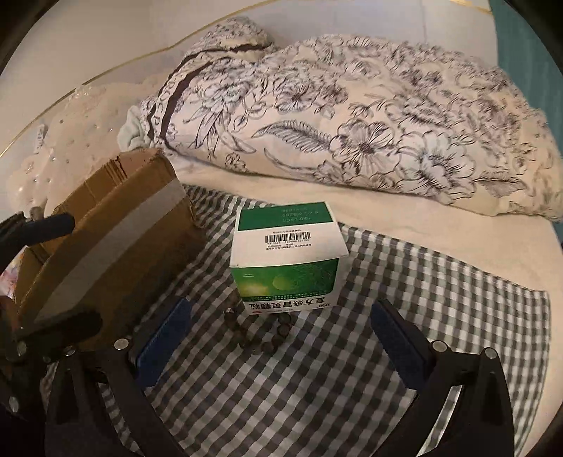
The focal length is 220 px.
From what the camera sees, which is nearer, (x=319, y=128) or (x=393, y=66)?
(x=319, y=128)

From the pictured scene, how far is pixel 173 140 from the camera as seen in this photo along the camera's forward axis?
437mm

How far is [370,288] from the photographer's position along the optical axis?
0.699 feet

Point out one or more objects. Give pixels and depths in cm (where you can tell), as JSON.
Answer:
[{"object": "dark beaded bracelet", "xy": [260, 337]}, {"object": "open cardboard box", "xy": [105, 246], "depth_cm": 16.8}, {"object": "rolled floral duvet", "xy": [352, 123], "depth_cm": 27.9}]

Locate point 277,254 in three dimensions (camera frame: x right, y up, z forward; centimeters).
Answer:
(-0.3, -1.4, 16.4)

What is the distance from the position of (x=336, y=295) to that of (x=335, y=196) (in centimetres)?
18.3

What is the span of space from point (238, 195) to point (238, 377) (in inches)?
11.37

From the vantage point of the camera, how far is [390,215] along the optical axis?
0.281 m

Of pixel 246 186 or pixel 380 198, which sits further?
pixel 246 186

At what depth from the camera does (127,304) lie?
20.8cm

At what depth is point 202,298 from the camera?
0.244m

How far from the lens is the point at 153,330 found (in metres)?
0.074

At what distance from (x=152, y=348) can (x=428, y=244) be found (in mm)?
290

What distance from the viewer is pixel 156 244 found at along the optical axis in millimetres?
233

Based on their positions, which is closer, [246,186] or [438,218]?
[438,218]

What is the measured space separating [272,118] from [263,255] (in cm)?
26.2

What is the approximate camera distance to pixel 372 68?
34.0 centimetres

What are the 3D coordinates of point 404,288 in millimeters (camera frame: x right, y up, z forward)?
(130, -56, 200)
